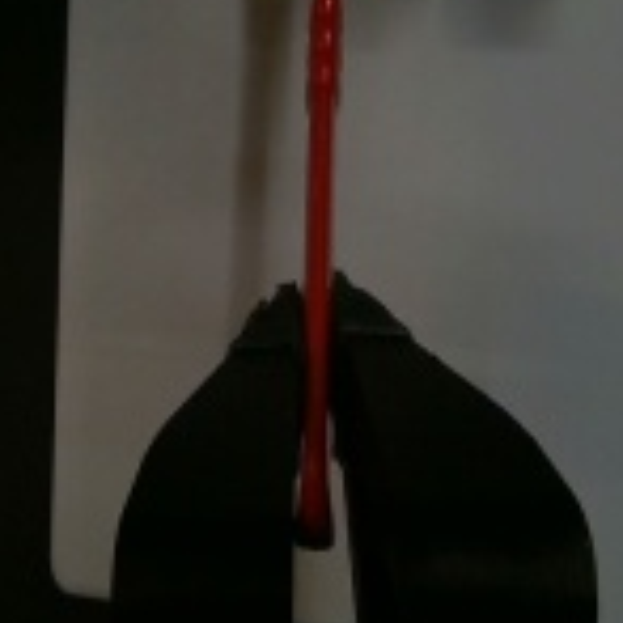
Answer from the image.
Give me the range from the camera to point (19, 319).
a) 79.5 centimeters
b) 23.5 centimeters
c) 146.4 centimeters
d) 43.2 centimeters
b) 23.5 centimeters
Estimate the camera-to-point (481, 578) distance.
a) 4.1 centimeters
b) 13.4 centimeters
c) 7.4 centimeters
c) 7.4 centimeters
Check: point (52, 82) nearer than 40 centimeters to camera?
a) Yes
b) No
a) Yes
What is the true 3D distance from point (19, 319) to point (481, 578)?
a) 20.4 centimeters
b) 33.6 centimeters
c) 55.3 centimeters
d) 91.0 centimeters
a) 20.4 centimeters
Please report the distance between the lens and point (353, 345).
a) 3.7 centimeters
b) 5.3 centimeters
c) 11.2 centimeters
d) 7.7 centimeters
c) 11.2 centimeters
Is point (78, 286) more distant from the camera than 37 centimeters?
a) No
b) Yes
a) No
